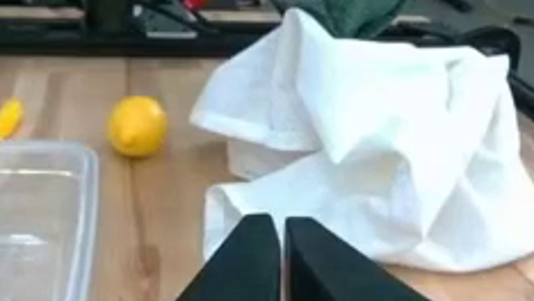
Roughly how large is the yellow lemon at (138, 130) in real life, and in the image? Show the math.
Physical size ≈ 4.1 cm
Edges: (138, 96), (138, 156)
Size in the image = 156 - 96 = 60 px
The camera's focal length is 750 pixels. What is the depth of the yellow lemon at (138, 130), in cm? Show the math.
Depth = focal length × physical size / size in the image = 750 × 4.1 / 60 = 51.2 cm
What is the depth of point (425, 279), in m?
0.407
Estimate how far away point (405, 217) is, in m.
0.381
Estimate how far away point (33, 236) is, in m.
0.419
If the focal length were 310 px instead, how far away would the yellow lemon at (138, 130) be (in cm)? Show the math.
Depth = focal length × physical size / size in the image = 310 × 4.1 / 60 = 21.2 cm
